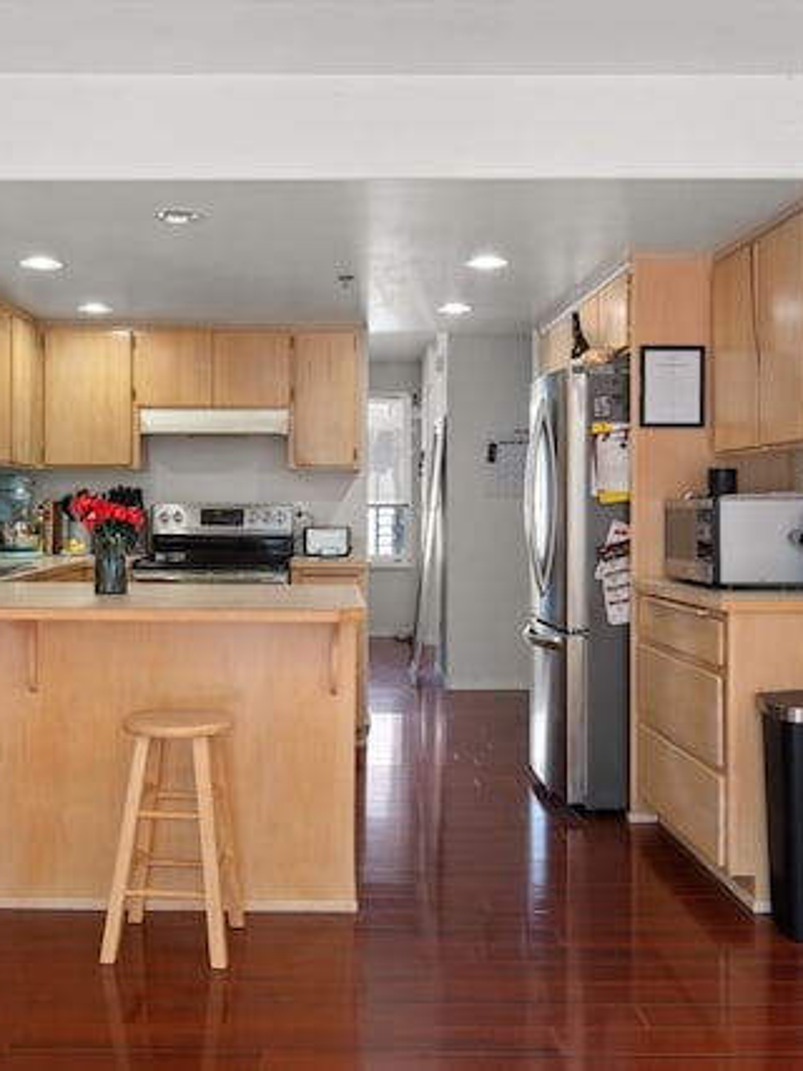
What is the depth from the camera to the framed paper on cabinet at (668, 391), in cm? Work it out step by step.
Edges: (672, 344), (672, 428)
Real size parallel to the image plane: about 31.6 cm
Size in the image = 428 - 344 = 84 px
Focal length: about 1130 px
Depth = focal length * real size / size in the image = 1130 * 31.6 / 84 = 425.1 cm
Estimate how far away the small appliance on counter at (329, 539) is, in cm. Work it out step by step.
Edges: (302, 541), (351, 541)
Real size parallel to the image plane: about 26.7 cm
Size in the image = 351 - 302 = 49 px
Depth = focal length * real size / size in the image = 1130 * 26.7 / 49 = 615.7 cm
